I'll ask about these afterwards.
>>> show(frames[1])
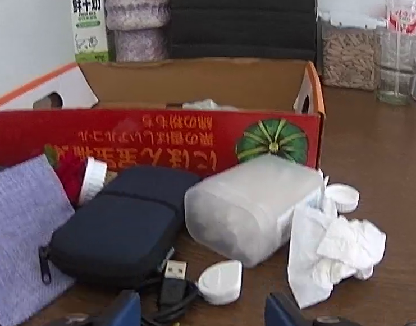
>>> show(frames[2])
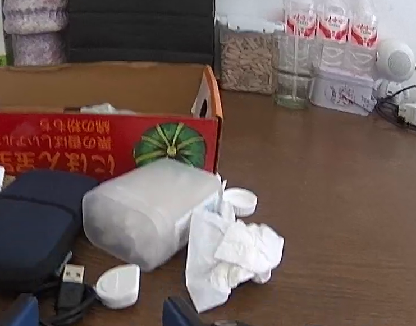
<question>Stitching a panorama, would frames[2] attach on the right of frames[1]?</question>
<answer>Yes</answer>
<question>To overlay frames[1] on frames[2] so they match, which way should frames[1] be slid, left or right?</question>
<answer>Left</answer>
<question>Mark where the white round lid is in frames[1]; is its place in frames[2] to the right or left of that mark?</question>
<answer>Left</answer>
